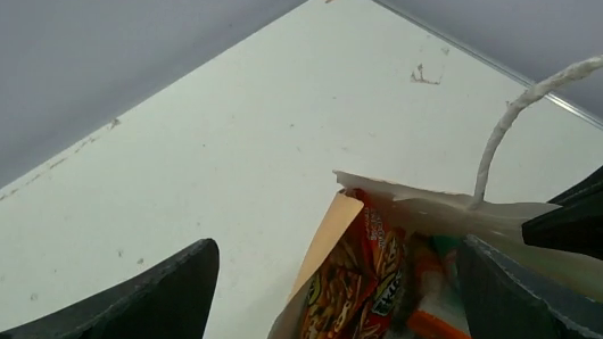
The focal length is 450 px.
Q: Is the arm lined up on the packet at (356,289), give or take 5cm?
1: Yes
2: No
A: 2
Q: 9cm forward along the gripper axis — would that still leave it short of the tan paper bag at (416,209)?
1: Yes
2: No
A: 2
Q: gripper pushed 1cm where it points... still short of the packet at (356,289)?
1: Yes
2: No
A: 1
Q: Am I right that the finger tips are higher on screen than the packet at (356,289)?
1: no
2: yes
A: 2
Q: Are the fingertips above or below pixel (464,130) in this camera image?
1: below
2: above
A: 1
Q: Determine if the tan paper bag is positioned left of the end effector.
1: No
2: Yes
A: 1
